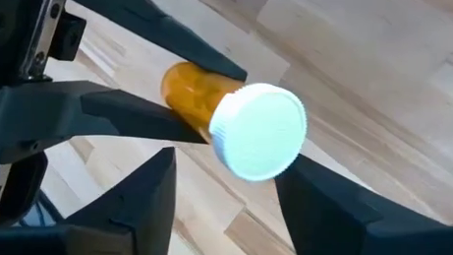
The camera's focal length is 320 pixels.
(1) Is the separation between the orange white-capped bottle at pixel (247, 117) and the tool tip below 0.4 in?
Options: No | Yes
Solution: No
